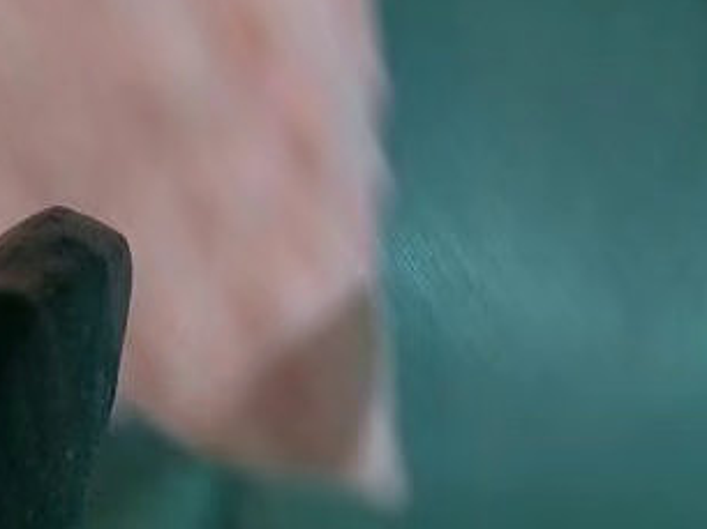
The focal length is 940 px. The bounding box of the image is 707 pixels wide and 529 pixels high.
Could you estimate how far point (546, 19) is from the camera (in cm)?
28.4

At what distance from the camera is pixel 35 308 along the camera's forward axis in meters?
0.078

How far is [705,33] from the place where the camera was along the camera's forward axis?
300 millimetres

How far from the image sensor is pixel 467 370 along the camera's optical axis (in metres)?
0.264

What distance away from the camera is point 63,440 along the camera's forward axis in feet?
0.274

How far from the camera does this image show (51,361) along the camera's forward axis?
0.080 metres

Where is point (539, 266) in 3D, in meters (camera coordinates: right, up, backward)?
(0.052, 0.000, -0.264)

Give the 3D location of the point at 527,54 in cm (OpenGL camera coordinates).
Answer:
(5.2, 6.3, -27.7)

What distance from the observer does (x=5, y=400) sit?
0.071 meters

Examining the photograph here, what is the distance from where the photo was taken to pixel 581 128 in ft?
0.899

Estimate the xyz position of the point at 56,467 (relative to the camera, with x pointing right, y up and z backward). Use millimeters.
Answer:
(-26, -17, -83)

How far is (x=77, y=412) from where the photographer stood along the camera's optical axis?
3.47 inches
